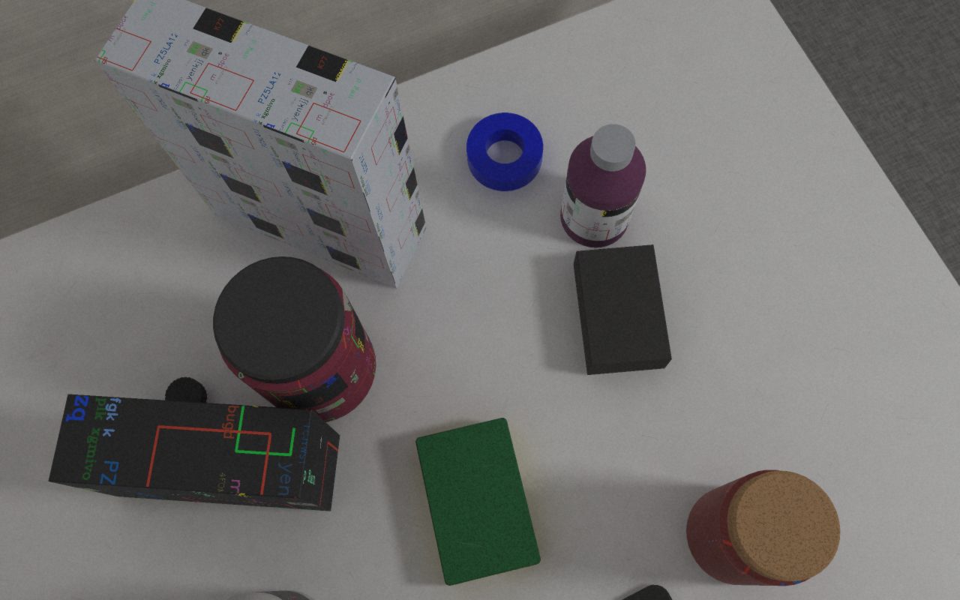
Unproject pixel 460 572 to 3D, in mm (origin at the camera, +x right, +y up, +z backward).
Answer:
(-14, -190, -588)

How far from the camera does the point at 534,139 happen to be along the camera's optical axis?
703 millimetres

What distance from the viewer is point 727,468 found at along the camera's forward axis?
63.3 centimetres

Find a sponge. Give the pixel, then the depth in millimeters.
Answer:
(477, 502), 603 millimeters

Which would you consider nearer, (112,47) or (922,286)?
(112,47)

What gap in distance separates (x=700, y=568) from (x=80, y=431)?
43.7 centimetres

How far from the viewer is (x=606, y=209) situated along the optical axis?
62.0 cm

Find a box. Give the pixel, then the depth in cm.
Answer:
[274, 133], 48.4 cm

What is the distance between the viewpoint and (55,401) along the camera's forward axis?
0.660 meters

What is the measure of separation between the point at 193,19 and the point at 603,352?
1.176 ft

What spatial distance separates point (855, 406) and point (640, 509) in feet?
0.608

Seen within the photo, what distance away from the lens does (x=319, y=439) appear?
0.578m

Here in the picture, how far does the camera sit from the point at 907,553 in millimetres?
611

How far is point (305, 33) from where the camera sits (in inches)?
32.83

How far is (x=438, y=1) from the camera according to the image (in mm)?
875

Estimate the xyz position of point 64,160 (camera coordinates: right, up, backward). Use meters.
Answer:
(-0.420, 0.141, -0.853)

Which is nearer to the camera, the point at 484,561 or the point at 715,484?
the point at 484,561

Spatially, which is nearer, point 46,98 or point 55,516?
point 55,516

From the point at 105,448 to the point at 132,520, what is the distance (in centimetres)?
11.3
